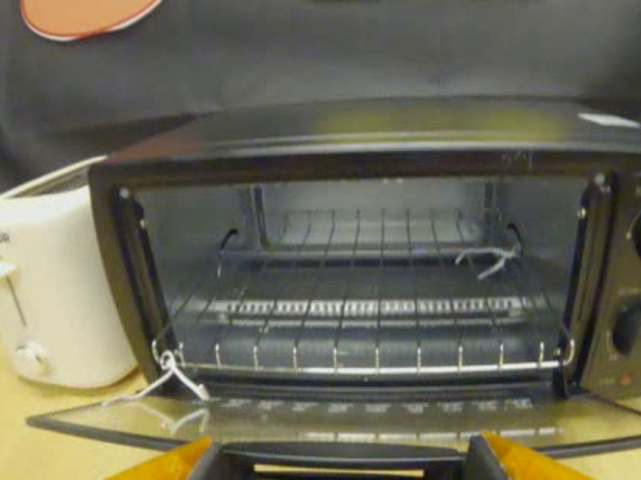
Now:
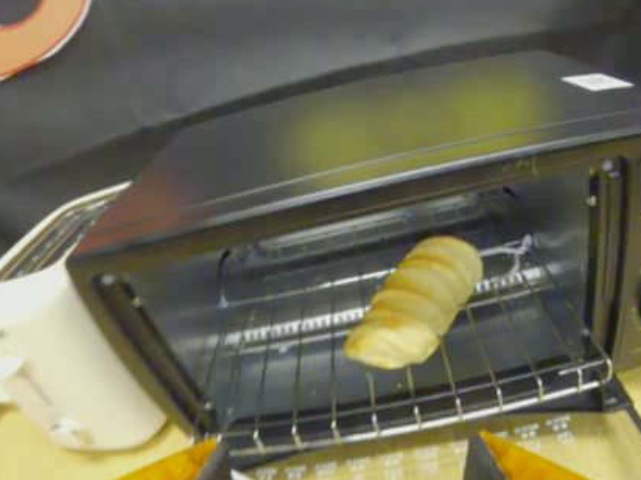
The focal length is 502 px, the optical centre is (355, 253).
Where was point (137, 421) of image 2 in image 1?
[106, 363]
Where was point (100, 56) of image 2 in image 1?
[164, 39]
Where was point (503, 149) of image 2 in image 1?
[507, 142]
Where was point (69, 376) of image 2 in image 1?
[50, 297]
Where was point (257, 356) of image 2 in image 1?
[234, 322]
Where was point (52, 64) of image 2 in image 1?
[119, 36]
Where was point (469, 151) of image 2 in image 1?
[475, 139]
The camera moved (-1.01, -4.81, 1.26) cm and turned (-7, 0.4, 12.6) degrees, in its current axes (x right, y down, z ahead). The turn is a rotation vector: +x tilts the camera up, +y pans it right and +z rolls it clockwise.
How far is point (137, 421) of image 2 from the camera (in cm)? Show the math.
Match in image 1: (106, 363)
Lens distortion: too large to triangulate
Depth ≈ 30.2 cm
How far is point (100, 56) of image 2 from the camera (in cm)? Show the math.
Match in image 1: (164, 39)
Lens distortion: too large to triangulate
Depth ≈ 51.2 cm
